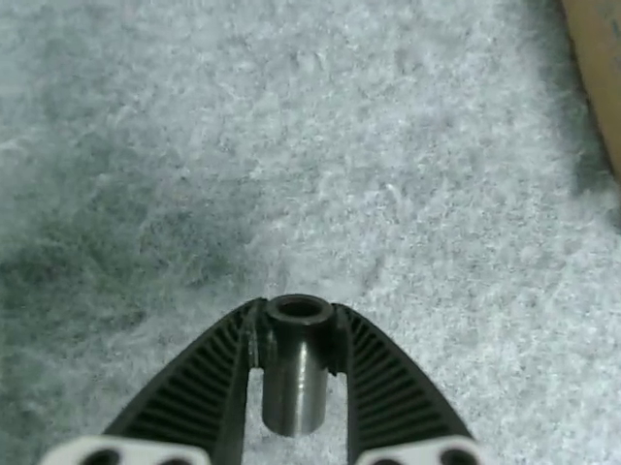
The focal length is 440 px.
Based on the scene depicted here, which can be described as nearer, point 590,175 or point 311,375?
point 311,375

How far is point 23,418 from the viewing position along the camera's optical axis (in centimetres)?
18.0

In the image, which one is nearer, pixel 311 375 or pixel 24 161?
pixel 311 375

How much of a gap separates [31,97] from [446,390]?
0.709 ft

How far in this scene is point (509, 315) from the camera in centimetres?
17.5

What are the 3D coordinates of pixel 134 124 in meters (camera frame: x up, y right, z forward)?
(0.047, -0.081, 0.190)

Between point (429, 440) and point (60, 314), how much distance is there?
16.5 centimetres

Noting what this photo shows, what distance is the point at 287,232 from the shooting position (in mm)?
181

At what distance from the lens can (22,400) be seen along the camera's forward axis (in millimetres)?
181

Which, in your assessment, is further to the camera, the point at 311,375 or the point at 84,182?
the point at 84,182

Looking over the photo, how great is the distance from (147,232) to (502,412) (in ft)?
0.526

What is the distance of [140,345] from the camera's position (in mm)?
180

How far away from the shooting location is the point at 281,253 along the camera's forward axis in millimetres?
181

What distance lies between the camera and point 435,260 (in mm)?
178

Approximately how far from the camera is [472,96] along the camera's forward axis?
186mm

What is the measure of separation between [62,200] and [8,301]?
4.8cm

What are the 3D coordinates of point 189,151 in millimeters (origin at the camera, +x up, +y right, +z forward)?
(35, -56, 187)

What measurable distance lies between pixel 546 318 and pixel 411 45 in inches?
4.97

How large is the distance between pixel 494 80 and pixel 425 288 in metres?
0.093

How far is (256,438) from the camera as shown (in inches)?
6.88

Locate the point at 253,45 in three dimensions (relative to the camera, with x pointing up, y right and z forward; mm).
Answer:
(82, -30, 192)
